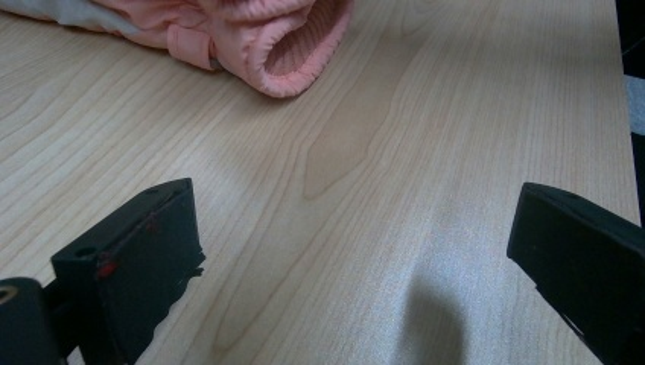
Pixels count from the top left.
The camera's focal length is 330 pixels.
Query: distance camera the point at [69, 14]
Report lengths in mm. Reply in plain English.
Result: The depth of the point at [69, 14] is 163 mm.
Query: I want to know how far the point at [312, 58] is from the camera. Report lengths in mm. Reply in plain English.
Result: The range from the camera to the point at [312, 58] is 166 mm.
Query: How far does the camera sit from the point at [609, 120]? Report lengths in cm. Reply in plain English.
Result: Seen from the camera, the point at [609, 120] lies at a depth of 17.0 cm.
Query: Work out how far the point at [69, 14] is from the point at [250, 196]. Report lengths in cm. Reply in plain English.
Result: Measured in 3D, the distance from the point at [69, 14] to the point at [250, 196] is 13.8 cm.
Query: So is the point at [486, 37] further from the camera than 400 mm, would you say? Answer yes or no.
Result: no
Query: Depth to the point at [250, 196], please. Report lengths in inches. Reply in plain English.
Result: Relative to the camera, the point at [250, 196] sits at a depth of 4.9 in.
